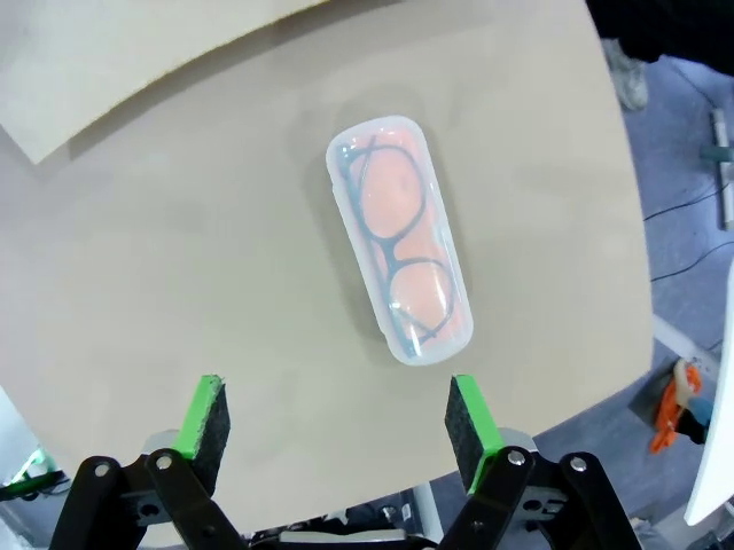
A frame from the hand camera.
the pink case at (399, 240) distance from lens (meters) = 0.27
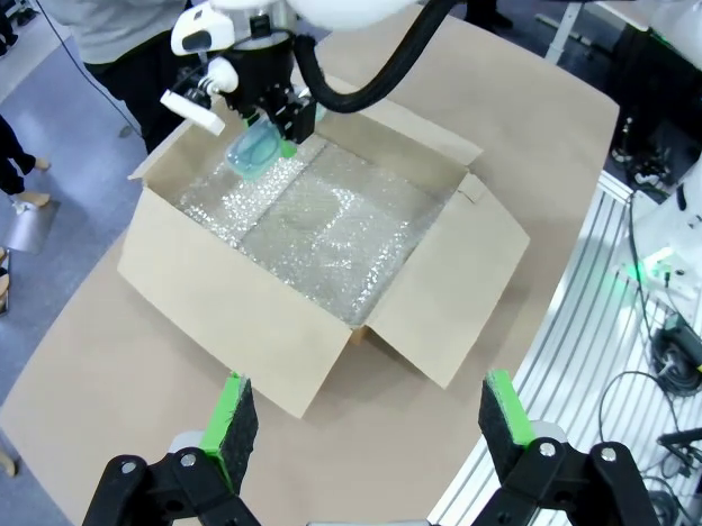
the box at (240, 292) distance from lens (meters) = 0.45
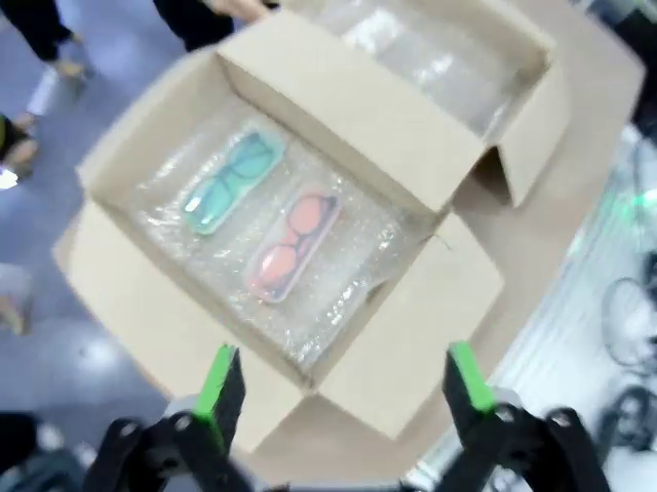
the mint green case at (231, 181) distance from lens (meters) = 0.47
